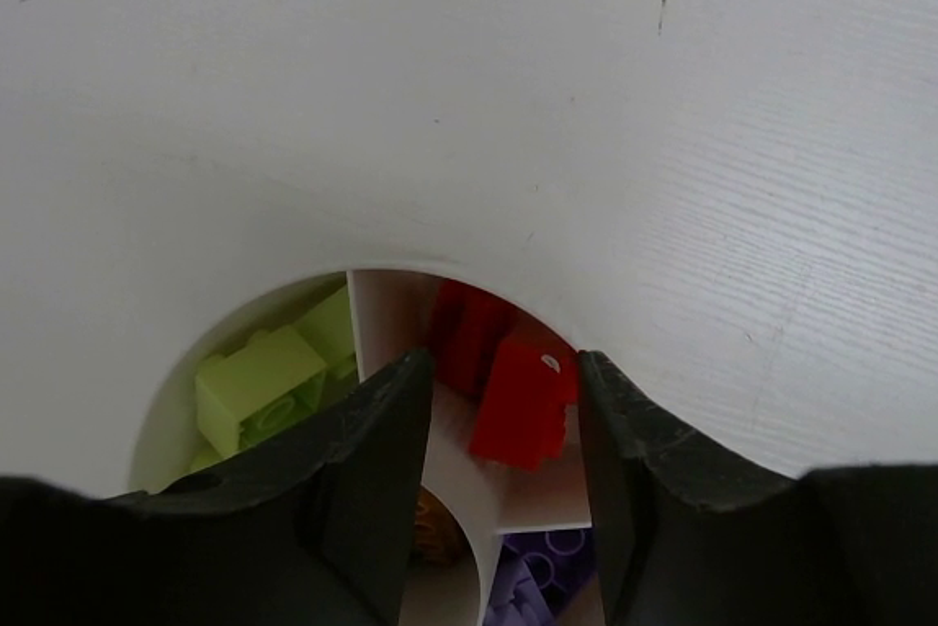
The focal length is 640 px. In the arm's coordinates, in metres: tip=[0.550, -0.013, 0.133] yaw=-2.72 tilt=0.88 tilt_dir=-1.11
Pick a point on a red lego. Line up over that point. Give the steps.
Red lego: at (522, 430)
Where the gripper would land: (505, 355)
Offset right in the picture ≈ 0.004 m
Offset up in the picture ≈ -0.020 m
Picture right, in the arm's axes = (cos(yaw), sin(yaw)) = (cos(-2.72), sin(-2.72)) = (-0.912, -0.409)
Picture up, in the arm's axes = (-sin(yaw), cos(yaw)) = (0.409, -0.912)
Move = offset right × picture right + offset up × picture up = 0.004 × (-0.912, -0.409) + (-0.020) × (0.409, -0.912) = (-0.012, 0.017) m
New position = tip + move = (0.550, -0.013) + (-0.012, 0.017) = (0.538, 0.004) m
Length of the move = √((-0.012)² + 0.017²) = 0.021 m
Already lined up (within 0.02 m)? 0.021 ≥ 0.02, so no
